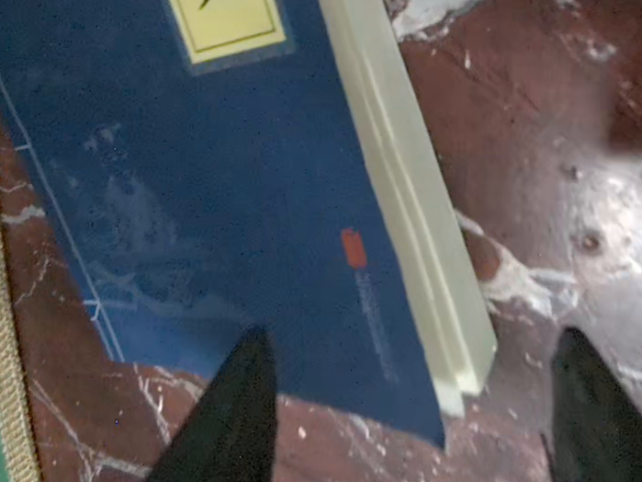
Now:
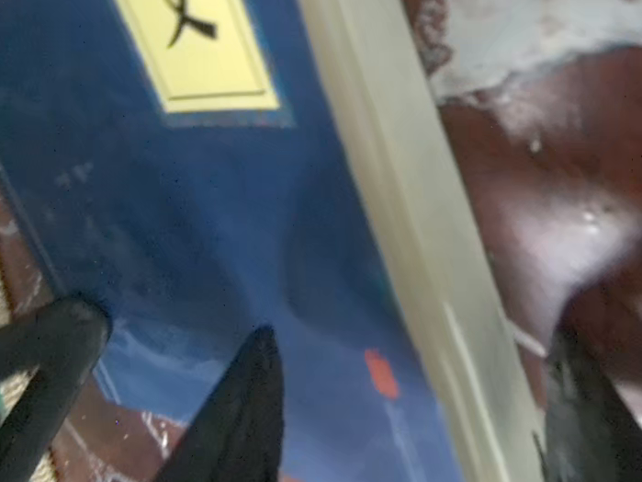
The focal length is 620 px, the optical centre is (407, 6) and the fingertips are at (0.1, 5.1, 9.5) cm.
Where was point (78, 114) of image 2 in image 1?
[112, 78]
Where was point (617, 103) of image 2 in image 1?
[518, 23]
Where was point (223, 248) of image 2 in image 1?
[231, 177]
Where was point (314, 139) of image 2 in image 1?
[313, 60]
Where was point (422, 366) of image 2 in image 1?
[390, 232]
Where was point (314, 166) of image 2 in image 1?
[313, 80]
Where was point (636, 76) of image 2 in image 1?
[529, 3]
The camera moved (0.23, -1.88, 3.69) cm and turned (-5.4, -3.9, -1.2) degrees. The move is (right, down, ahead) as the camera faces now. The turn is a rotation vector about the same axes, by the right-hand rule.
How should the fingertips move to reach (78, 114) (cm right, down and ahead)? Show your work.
Same point in image 1: (112, 78)
Lens distortion: small
With the camera's turn undone = (112, 78) rotated by (5.4, 3.9, 1.2) degrees = (163, 12)
Disparity in y = 12 - 114 = -102 px
Pixels from centre = 12 - 6 = 6 px
Depth = (focal length * move down - pixels from centre * move ahead) / disparity = (620 * (-1.88) - 6 * 3.69) / (-102) = (-1165.6 - 22.14) / (-102) = -1187.74 / (-102) = 11.6 cm
Right of the camera = (x - centre x) * depth / focal length = (78 - 407) * 11.6 / 620 = -6.2 cm
Down from the camera = (y - centre y) * depth / focal length = (114 - 6) * 11.6 / 620 = 2.0 cm
Offset = (right, down, depth) - fingertips = (-6.2, 2.0, 11.6) - (0.1, 5.1, 9.5) = (-6.3, -3.1, 2.1) cm
Is that point where the fingertips would close? no
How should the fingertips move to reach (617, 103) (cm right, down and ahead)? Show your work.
Same point in image 1: (518, 23)
Lens distortion: small
With the camera's turn undone = (518, 23) rotated by (5.4, 3.9, 1.2) degrees = (563, -33)
Disparity in y = -33 - 103 = -136 px
Pixels from centre = -33 - 6 = -39 px
Depth = (focal length * move down - pixels from centre * move ahead) / disparity = (620 * (-1.88) - (-39) * 3.69) / (-136) = (-1165.6 - (-143.91)) / (-136) = -1021.69 / (-136) = 7.5 cm
Right of the camera = (x - centre x) * depth / focal length = (617 - 407) * 7.5 / 620 = 2.5 cm
Down from the camera = (y - centre y) * depth / focal length = (103 - 6) * 7.5 / 620 = 1.2 cm
Offset = (right, down, depth) - fingertips = (2.5, 1.2, 7.5) - (0.1, 5.1, 9.5) = (2.4, -3.9, -2.0) cm
Is that point where the fingertips would close? no
